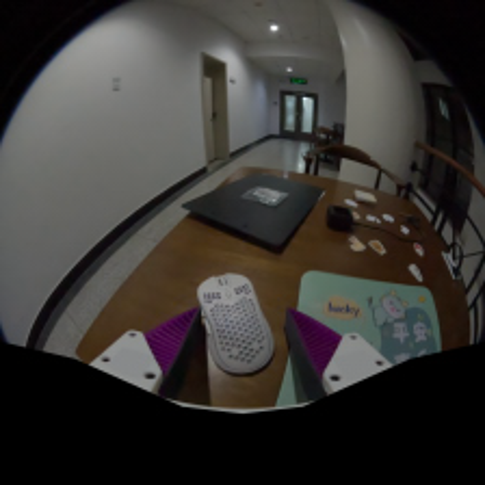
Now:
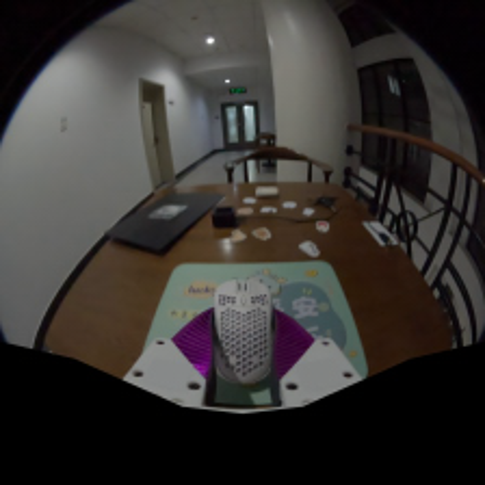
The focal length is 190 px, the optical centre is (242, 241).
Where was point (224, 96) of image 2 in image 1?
[284, 84]
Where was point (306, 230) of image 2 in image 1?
[407, 251]
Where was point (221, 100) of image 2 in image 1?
[281, 87]
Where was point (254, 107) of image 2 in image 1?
[313, 99]
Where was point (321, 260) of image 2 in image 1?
[425, 286]
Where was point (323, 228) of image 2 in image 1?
[419, 251]
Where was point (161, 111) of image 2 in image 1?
[221, 88]
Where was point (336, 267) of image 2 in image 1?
[433, 295]
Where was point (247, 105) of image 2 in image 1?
[307, 96]
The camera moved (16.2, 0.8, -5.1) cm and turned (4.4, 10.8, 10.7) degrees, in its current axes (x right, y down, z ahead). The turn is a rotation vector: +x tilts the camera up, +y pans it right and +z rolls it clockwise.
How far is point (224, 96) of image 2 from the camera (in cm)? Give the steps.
Match in image 1: (284, 84)
Lens distortion: too large to triangulate
Depth ≈ 528.0 cm
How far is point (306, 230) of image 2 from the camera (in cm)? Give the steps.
Match in image 1: (407, 251)
Lens distortion: too large to triangulate
Depth ≈ 39.7 cm
